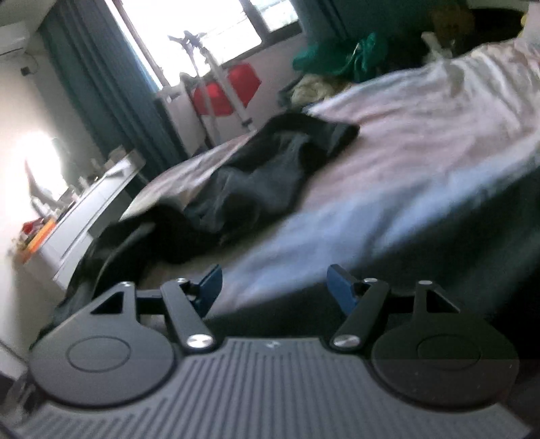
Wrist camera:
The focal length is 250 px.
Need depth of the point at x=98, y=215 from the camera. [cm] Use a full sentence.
The camera depth at the point at x=98, y=215 is 122.1 cm.
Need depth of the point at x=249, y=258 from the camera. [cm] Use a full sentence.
The camera depth at the point at x=249, y=258 is 29.5 cm.
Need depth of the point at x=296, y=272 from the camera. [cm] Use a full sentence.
The camera depth at the point at x=296, y=272 is 23.4 cm.
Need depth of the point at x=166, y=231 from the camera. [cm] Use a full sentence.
The camera depth at the point at x=166, y=231 is 35.4 cm.
